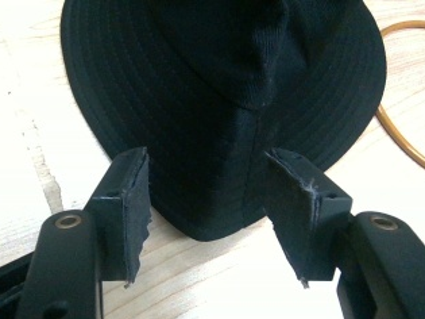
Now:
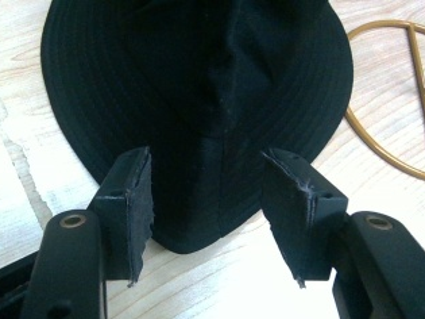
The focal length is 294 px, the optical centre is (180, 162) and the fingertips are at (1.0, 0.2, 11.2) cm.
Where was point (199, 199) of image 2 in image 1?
[226, 180]
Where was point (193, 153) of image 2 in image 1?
[226, 126]
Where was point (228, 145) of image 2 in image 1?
[263, 123]
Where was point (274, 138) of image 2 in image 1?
[304, 128]
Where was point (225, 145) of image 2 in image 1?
[260, 122]
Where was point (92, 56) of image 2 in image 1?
[116, 28]
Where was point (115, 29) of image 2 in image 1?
[142, 0]
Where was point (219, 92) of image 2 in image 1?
[263, 56]
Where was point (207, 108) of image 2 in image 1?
[246, 75]
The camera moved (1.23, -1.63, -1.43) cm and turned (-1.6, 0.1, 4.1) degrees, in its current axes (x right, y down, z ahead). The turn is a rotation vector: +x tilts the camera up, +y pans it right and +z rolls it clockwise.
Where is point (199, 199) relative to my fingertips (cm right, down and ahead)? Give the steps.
Same point in image 1: (226, 180)
Lens distortion: small
With the camera's turn undone = (226, 180) rotated by (1.6, -0.1, -4.1) degrees = (226, 168)
Shift in y = 168 − 199 = -31 px
Pixels from centre = 168 − 162 = 6 px
Depth = (focal length × move down − pixels from centre × move ahead) / shift = (294 × (-1.63) − 6 × (-1.43)) / (-31) = (-479.22 − (-8.58)) / (-31) = -470.64 / (-31) = 15.2 cm
Right of the camera = (x − centre x) × depth / focal length = (199 − 180) × 15.2 / 294 = 1.0 cm
Down from the camera = (y − centre y) × depth / focal length = (199 − 162) × 15.2 / 294 = 1.9 cm
From the fingertips = (right, down, depth) − fingertips = (1.0, 1.9, 15.2) − (1.0, 0.2, 11.2) = (0.0, 1.7, 4.0) cm
Would closing now pinch that exact spot? no
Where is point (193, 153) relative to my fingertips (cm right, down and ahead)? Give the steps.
Same point in image 1: (226, 126)
Lens distortion: small
With the camera's turn undone = (226, 126) rotated by (1.6, -0.1, -4.1) degrees = (223, 114)
Shift in y = 114 − 153 = -39 px
Pixels from centre = 114 − 162 = -48 px
Depth = (focal length × move down − pixels from centre × move ahead) / shift = (294 × (-1.63) − (-48) × (-1.43)) / (-39) = (-479.22 − 68.64) / (-39) = -547.86 / (-39) = 14.0 cm
Right of the camera = (x − centre x) × depth / focal length = (193 − 180) × 14.0 / 294 = 0.6 cm
Down from the camera = (y − centre y) × depth / focal length = (153 − 162) × 14.0 / 294 = -0.4 cm
From the fingertips = (right, down, depth) − fingertips = (0.6, -0.4, 14.0) − (1.0, 0.2, 11.2) = (-0.4, -0.6, 2.8) cm
Would closing now pinch that exact spot? no
